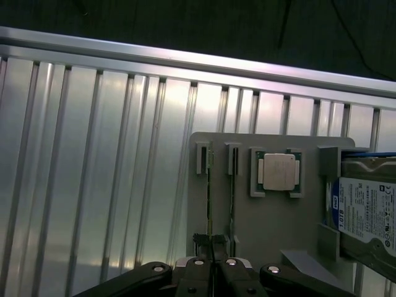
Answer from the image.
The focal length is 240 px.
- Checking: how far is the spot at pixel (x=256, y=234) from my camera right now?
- ~296 mm
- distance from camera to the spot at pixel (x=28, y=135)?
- ~298 mm
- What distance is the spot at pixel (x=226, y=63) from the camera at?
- ~309 mm
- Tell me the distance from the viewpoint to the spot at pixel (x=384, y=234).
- ~206 mm
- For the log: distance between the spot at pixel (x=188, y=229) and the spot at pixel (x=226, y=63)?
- ~211 mm
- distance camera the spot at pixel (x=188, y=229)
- ~295 mm
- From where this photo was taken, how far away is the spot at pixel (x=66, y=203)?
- ~296 mm
